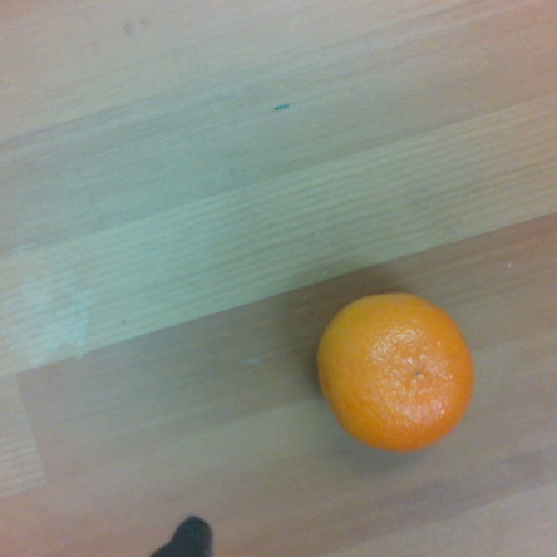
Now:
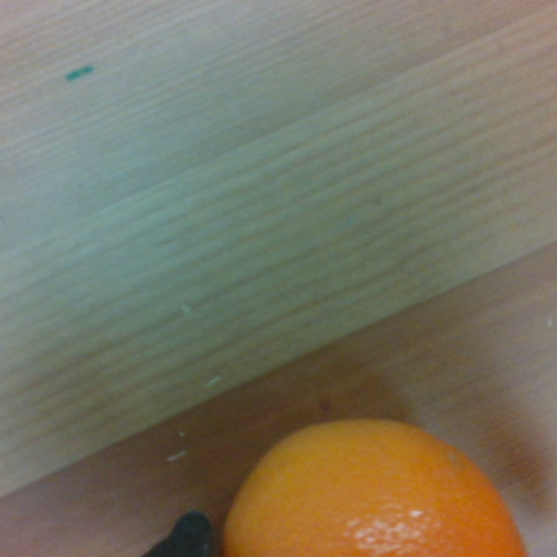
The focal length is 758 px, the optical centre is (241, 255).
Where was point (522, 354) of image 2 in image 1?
[492, 281]
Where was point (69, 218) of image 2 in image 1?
[266, 179]
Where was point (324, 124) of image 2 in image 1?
[401, 147]
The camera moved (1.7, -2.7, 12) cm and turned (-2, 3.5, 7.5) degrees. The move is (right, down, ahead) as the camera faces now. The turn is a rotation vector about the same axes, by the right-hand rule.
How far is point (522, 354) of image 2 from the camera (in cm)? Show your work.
Same point in image 1: (492, 281)
Lens distortion: small
With the camera's turn undone = (492, 281) rotated by (2, -3.5, -7.5) degrees = (441, 225)
Disparity in y = 225 − 354 = -129 px
Pixels from centre = 225 − 255 = -30 px
Depth = (focal length × move down − pixels from centre × move ahead) / disparity = (758 × (-2.7) − (-30) × 12) / (-129) = (-2046.6 − (-360)) / (-129) = -1686.6 / (-129) = 13.1 cm
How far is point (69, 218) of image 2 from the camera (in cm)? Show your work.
Same point in image 1: (266, 179)
Lens distortion: small
With the camera's turn undone = (266, 179) rotated by (2, -3.5, -7.5) degrees = (208, 153)
Disparity in x = 208 − 69 = 139 px
Pixels from centre = 208 − 241 = -33 px
Depth = (focal length × move right − pixels from centre × move ahead) / disparity = (758 × 1.7 − (-33) × 12) / 139 = (1288.6 − (-396)) / 139 = 1684.6 / 139 = 12.1 cm
